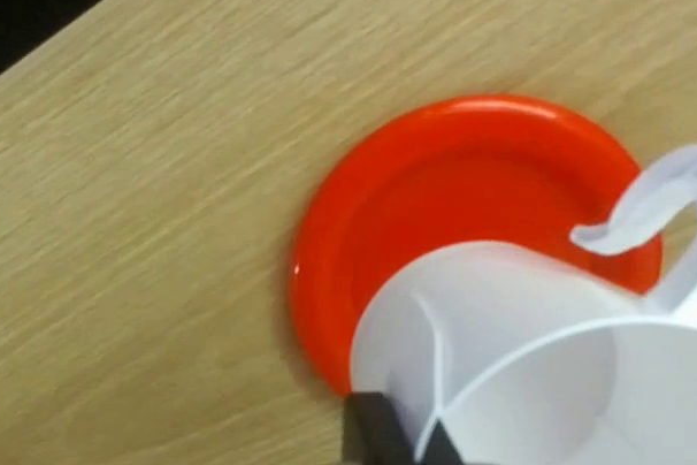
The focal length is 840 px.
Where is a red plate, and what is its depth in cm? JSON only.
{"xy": [496, 168], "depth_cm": 30.6}
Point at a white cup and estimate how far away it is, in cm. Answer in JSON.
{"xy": [588, 387], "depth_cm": 20.3}
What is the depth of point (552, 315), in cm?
15.2
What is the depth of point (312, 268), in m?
0.324
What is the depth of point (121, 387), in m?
0.363
